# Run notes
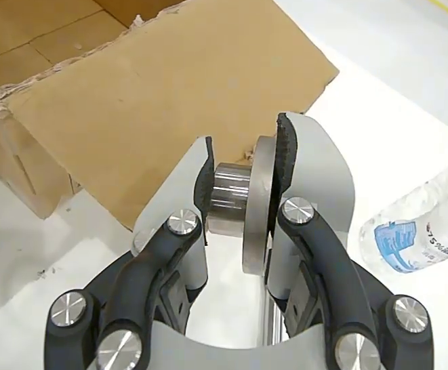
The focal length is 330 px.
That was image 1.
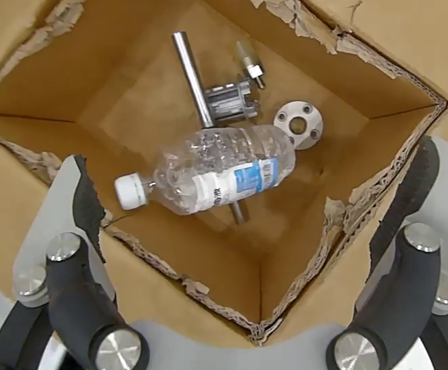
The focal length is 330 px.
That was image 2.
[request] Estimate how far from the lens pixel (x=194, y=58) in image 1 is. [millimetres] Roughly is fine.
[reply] 232mm
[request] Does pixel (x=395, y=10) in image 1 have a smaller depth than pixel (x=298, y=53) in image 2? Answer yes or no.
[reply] no
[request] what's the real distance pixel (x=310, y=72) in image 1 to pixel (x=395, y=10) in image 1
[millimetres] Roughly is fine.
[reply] 2290mm
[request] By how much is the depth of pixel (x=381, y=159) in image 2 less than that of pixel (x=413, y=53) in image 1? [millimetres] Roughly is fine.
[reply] 1539mm
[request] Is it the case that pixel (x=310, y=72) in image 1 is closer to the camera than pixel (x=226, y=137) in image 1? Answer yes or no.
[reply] no
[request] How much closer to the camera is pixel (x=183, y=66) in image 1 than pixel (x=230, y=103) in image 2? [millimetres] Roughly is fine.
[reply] 115mm
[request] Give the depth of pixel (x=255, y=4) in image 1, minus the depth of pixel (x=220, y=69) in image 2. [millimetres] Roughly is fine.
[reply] -113mm
